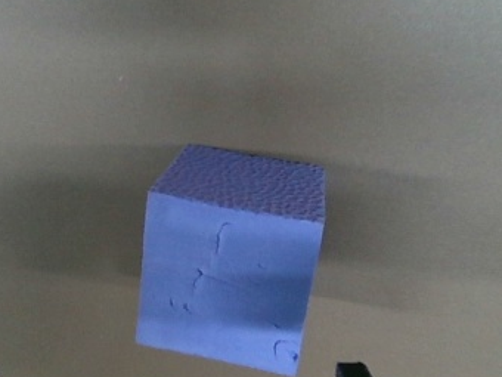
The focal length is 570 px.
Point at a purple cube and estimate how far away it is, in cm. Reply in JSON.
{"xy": [235, 221], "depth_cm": 19.1}
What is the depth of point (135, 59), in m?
0.24
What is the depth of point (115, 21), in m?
0.23
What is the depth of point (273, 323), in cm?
20.0
